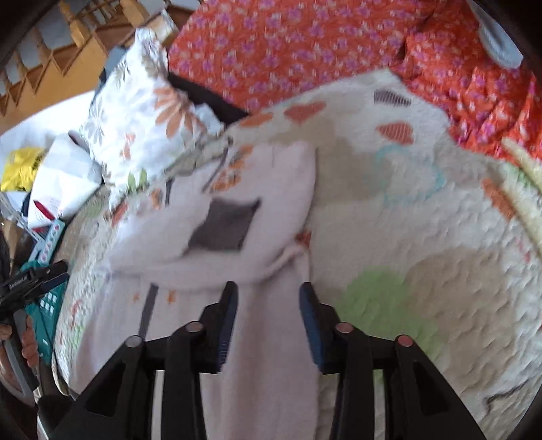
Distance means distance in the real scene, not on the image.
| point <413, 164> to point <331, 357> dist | 23 centimeters. |
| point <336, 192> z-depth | 22 centimeters. |
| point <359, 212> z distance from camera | 19 centimeters. |
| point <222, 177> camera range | 31 centimeters. |
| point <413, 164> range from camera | 19 centimeters. |
